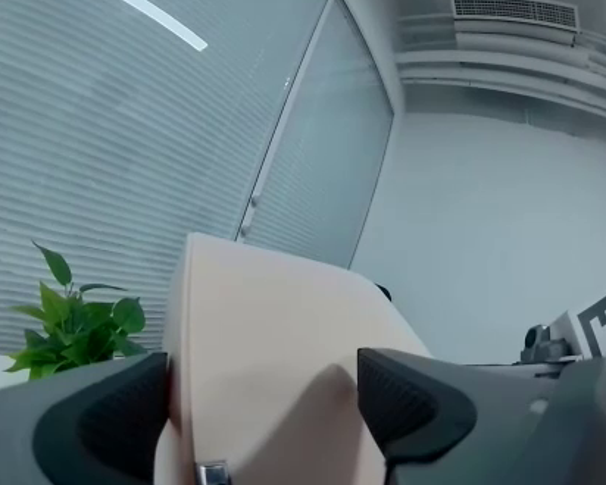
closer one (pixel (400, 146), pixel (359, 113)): Pixel (359, 113).
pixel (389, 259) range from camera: 158 centimeters.
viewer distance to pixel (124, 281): 45 centimeters.
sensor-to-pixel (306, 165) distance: 92 centimeters.
